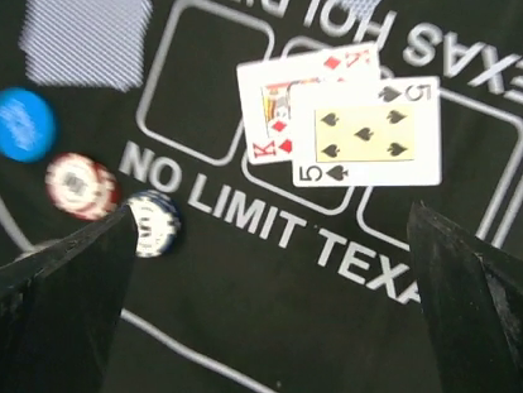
TCP lateral offset to the card located at <361, 133> (inches; positive means right) = +1.9
the card located at <361, 133> forward distance from tips along the approach axis (inches) = 4.7
